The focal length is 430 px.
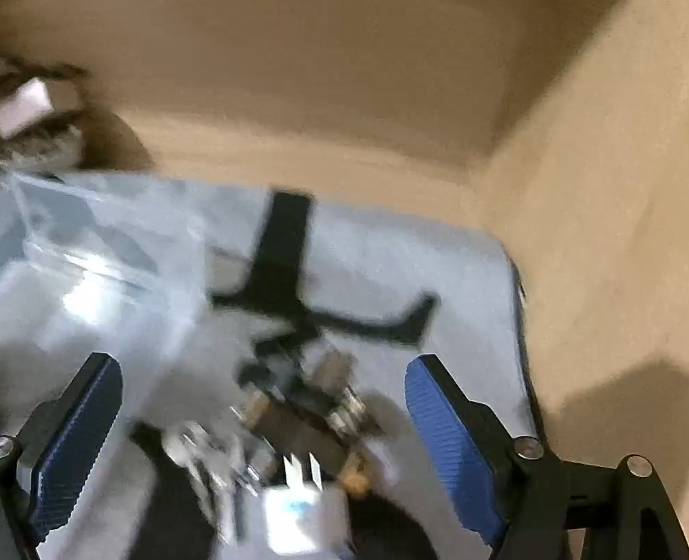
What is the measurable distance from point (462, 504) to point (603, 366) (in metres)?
0.177

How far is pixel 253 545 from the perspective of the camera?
17.8 cm

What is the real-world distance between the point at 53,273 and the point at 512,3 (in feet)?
1.497

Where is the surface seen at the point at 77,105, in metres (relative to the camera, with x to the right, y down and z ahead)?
(-0.272, -0.183, 0.354)

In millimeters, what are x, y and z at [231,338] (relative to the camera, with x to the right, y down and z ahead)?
(-73, 39, 269)

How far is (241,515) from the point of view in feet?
0.618

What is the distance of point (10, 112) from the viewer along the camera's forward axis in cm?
29.4

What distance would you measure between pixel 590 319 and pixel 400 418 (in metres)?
0.132

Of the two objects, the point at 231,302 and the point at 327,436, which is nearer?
the point at 327,436

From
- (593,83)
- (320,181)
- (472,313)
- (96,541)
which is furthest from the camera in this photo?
(320,181)

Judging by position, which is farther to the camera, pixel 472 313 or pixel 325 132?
pixel 325 132

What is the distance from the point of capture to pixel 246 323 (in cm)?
28.1

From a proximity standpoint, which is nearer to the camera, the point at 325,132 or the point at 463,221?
the point at 325,132

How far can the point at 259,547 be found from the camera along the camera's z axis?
0.178 meters

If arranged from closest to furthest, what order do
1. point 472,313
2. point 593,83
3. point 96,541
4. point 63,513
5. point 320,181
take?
point 63,513 < point 96,541 < point 593,83 < point 472,313 < point 320,181

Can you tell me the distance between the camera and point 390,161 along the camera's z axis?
1.395ft

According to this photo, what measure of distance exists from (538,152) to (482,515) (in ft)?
1.011

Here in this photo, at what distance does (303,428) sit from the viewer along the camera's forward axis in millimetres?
210

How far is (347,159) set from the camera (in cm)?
42.5

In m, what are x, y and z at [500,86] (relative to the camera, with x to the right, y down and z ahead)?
(0.160, -0.181, 0.365)

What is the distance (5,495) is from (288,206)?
0.342 metres

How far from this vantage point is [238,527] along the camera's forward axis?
183mm
